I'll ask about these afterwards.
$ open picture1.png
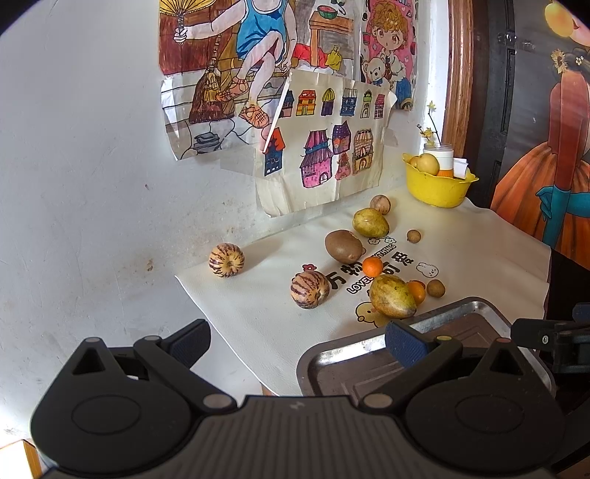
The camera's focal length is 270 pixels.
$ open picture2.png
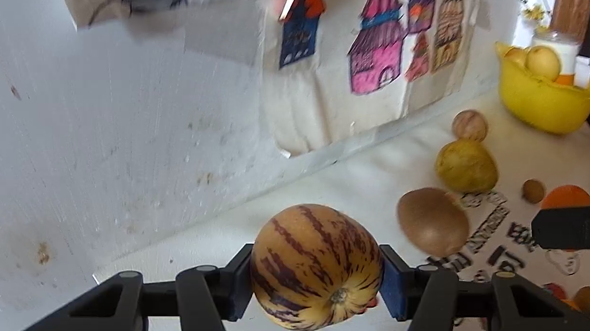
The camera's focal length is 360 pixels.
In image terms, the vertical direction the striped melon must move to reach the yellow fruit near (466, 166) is up.
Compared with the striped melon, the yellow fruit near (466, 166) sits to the right in the photo.
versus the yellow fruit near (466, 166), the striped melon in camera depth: closer
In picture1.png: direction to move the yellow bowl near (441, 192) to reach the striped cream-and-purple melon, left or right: left
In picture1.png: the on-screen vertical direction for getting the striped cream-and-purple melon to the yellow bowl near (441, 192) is up
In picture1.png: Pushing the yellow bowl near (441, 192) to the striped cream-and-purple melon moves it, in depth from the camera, closer
